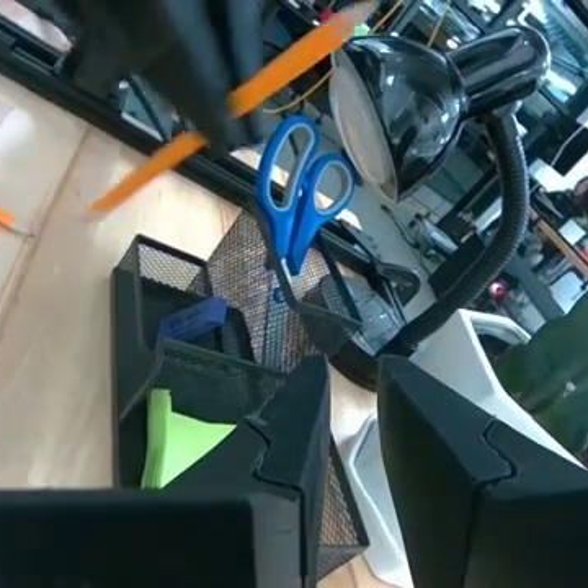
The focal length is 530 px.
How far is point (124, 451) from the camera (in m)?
0.259
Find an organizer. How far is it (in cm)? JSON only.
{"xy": [291, 320], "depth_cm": 30.6}
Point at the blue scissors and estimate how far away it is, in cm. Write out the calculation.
Pixel: (294, 218)
Edge pixels: (259, 167), (332, 219)
Span in the image = sqrt((332 - 259)^2 + (219 - 167)^2) = 90 px
Actual span: about 6.1 cm
Depth = focal length * actual span / span in the image = 530 * 6.1 / 90 = 35.9 cm
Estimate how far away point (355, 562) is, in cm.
30.9
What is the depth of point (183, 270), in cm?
36.3
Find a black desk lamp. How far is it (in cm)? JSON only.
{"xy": [407, 90], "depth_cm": 37.7}
